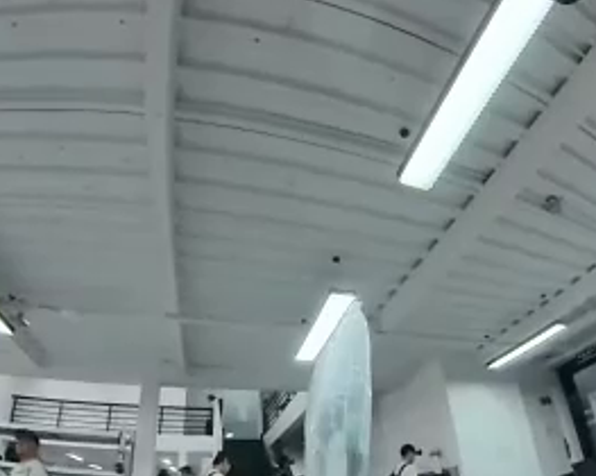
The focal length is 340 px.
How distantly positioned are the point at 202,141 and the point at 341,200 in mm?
941

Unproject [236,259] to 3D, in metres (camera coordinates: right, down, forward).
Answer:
(-0.484, 0.161, 2.718)

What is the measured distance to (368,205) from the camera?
7.767ft

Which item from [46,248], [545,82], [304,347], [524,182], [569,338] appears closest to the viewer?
[545,82]

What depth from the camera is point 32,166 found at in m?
1.948

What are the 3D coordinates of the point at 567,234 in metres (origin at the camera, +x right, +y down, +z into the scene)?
(2.348, -0.155, 2.537)

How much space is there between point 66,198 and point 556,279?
4387 millimetres

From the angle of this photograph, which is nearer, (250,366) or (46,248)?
(46,248)

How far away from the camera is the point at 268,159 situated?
2.089 m

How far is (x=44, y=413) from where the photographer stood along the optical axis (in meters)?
3.489

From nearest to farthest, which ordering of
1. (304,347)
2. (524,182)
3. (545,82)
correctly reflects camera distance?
(545,82)
(524,182)
(304,347)

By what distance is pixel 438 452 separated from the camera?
3.428 meters

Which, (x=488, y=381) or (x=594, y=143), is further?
(x=488, y=381)

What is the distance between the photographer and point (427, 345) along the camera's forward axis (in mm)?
3787

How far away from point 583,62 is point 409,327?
290.6 cm

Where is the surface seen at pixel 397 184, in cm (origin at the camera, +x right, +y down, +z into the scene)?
(64.5, -36.6, 223.5)

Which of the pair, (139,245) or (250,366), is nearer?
(139,245)

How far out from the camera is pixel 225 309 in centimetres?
322.2

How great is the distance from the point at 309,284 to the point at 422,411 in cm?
258.5

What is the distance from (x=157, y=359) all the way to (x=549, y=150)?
4.339 m

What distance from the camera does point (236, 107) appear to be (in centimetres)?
184.1

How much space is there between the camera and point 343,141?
2002mm

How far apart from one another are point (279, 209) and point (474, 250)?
165.9 centimetres
